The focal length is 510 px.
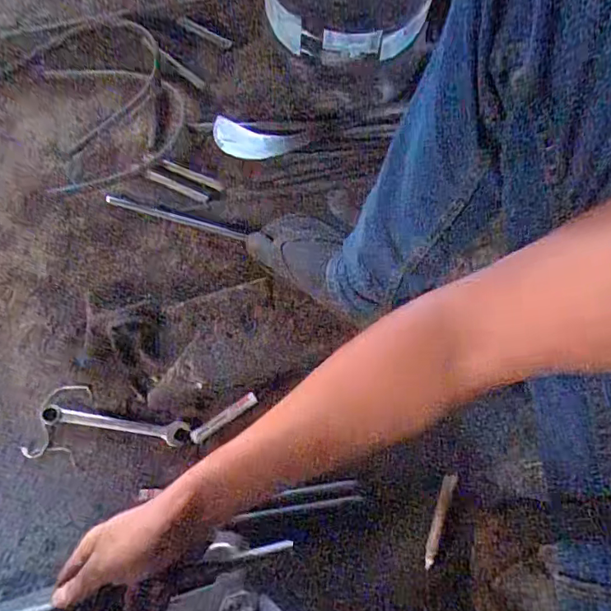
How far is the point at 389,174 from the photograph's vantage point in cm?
43.4

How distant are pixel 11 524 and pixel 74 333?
256mm

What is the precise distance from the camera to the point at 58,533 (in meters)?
0.647

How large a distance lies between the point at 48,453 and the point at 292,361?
0.347 meters

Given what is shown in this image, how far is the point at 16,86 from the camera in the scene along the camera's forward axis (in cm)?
85.3

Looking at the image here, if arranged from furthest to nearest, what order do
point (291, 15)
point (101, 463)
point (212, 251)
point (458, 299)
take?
point (212, 251) → point (101, 463) → point (291, 15) → point (458, 299)

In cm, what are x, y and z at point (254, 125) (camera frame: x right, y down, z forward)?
(-8.2, -29.2, 82.2)

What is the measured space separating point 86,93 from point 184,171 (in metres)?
0.237

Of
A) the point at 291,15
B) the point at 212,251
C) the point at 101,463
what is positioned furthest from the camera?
the point at 212,251

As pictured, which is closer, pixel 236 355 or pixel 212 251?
pixel 236 355

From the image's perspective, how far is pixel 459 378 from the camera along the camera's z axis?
33.4 cm

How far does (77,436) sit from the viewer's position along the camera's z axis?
0.681m

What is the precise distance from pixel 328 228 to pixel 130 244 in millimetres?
320

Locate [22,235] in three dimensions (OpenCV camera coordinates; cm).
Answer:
(-43.4, -10.8, 77.6)

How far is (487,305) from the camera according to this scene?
311 millimetres

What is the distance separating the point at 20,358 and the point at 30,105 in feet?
1.453

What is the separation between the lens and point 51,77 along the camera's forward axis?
85.8 cm

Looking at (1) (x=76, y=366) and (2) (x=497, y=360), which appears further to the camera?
(1) (x=76, y=366)

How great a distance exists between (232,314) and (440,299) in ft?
1.355

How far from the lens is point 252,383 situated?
0.681 m

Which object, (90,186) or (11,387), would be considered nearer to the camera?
(11,387)

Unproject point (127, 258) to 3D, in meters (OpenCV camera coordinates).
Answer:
(-0.274, -0.073, 0.776)

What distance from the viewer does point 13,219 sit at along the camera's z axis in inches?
30.95
